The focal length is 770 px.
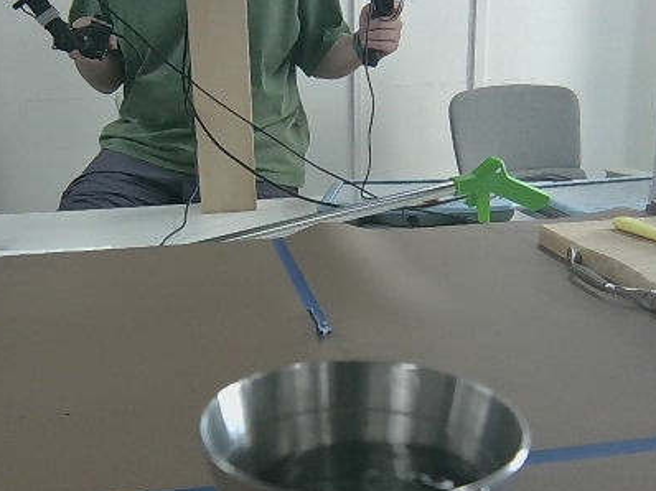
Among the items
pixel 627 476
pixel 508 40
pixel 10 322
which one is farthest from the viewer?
pixel 508 40

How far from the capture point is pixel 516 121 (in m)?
2.230

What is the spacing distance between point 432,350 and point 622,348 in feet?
0.347

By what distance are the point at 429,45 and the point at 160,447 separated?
8.014 feet

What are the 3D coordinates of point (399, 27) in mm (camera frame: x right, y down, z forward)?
(134, -411, 1461)

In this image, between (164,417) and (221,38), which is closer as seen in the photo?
(164,417)

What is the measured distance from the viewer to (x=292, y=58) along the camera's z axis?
1.656m

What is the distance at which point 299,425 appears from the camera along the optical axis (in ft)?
0.708

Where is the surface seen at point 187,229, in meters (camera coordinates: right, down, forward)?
(-0.215, -0.024, 1.162)

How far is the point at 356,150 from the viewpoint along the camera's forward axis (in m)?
2.644

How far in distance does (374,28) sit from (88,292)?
1.029m

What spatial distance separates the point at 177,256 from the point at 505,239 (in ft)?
0.928

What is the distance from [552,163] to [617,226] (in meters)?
1.727

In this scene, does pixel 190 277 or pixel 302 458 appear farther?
pixel 190 277

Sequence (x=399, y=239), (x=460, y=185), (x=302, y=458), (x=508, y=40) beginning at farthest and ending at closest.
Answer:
(x=508, y=40), (x=460, y=185), (x=399, y=239), (x=302, y=458)

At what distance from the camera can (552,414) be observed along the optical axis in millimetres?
364

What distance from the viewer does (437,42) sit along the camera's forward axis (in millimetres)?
2625

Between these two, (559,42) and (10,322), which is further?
(559,42)

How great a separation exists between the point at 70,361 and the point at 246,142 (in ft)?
2.810

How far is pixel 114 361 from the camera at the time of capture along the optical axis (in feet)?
1.419

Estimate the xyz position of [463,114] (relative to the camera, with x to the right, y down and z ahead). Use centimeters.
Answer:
(37.8, -36.5, 216.6)

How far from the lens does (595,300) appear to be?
519 millimetres

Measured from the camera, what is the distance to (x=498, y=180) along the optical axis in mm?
1025
